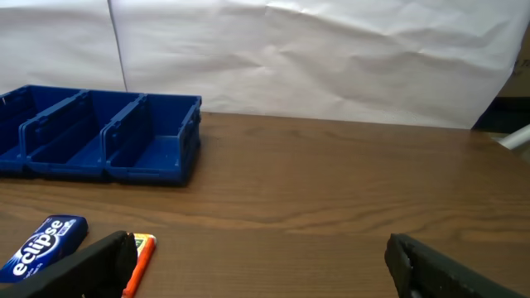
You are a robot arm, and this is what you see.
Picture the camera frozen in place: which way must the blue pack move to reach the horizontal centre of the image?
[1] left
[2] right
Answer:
[2] right
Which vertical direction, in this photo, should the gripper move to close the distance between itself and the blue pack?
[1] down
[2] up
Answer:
[1] down
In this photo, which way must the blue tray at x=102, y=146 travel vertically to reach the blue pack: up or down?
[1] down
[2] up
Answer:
[1] down
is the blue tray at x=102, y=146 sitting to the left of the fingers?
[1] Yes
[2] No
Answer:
[1] Yes
